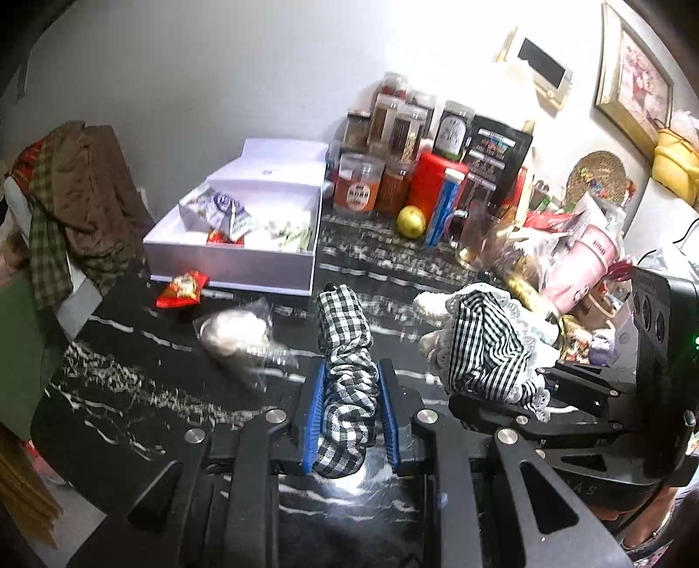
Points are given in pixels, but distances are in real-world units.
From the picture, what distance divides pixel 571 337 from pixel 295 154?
0.70 metres

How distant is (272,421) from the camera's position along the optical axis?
0.248ft

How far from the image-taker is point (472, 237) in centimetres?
41.6

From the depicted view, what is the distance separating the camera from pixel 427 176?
44.7 cm

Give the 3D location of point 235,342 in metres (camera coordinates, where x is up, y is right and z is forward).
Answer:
(-0.043, -0.104, 0.230)

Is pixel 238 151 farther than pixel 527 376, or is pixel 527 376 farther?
pixel 238 151

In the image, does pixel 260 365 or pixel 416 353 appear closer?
pixel 260 365

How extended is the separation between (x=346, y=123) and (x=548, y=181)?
61.3cm

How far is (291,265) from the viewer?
295 mm

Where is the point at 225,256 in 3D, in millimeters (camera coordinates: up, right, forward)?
(45, -140, 280)

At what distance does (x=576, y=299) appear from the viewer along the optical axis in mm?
331

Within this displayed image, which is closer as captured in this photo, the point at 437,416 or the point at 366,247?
the point at 437,416

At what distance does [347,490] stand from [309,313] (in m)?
0.19

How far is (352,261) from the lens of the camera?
1.296ft

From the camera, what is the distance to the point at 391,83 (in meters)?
0.47

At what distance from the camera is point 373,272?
0.38 metres

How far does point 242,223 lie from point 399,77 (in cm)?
48.6
